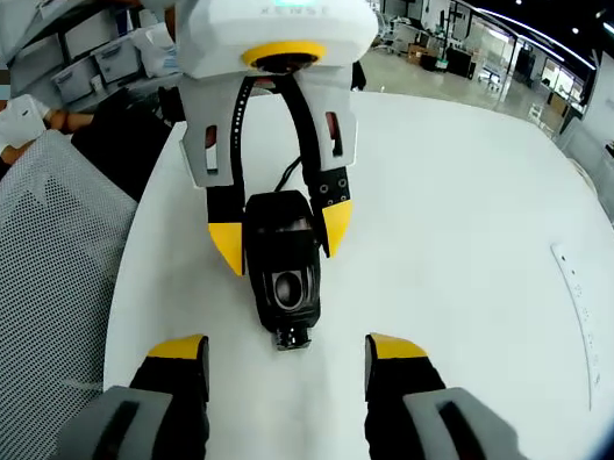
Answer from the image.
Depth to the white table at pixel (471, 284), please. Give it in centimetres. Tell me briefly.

About 20.7 cm from the camera.

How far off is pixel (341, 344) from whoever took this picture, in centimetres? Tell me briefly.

Roughly 17.7 cm from the viewpoint.

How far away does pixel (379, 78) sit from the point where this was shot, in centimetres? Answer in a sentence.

The camera is 264.9 cm from pixel (379, 78).

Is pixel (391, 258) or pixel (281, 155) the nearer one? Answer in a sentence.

The closer one is pixel (391, 258).

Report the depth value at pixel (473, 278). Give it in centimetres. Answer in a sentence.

It's roughly 21.0 cm from the lens.

